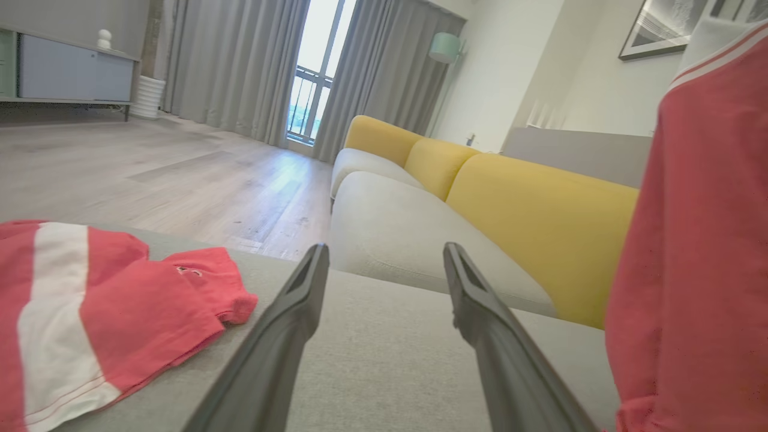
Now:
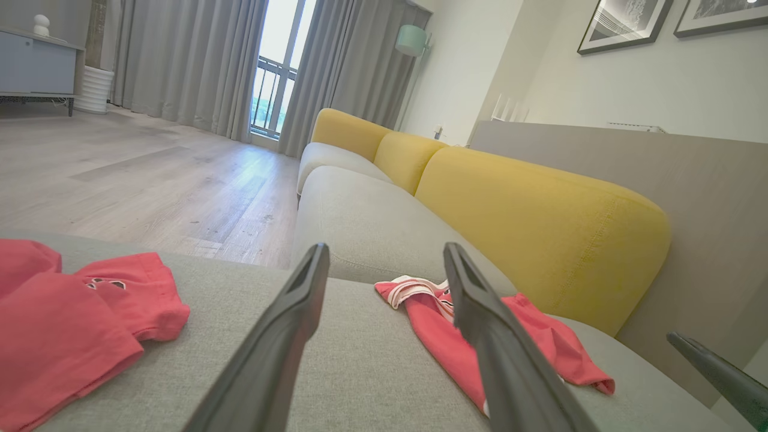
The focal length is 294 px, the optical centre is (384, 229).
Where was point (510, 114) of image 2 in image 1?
[546, 121]
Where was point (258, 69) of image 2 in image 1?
[296, 78]
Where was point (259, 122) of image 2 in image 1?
[295, 128]
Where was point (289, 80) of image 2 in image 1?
[325, 88]
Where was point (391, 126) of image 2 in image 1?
[422, 132]
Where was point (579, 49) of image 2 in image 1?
[621, 55]
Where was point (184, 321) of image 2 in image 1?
[253, 307]
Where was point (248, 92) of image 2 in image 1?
[285, 100]
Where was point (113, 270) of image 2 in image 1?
[191, 261]
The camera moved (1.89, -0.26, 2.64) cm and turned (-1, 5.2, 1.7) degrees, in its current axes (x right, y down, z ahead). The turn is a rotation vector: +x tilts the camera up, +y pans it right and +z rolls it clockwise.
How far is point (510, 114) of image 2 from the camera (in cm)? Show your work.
Same point in image 1: (546, 121)
Lens distortion: small
Without the rotation = (546, 121) rotated by (1, -5.2, -1.7) degrees = (511, 116)
Shift in y = 116 - 114 = 2 px, too small to triangulate
Depth ≈ 183.7 cm
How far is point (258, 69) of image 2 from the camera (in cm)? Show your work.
Same point in image 1: (296, 78)
Lens distortion: small
Without the rotation = (296, 78) rotated by (1, -5.2, -1.7) degrees = (260, 70)
Shift in x = 260 - 258 = 2 px, too small to triangulate
Depth ≈ 323.3 cm
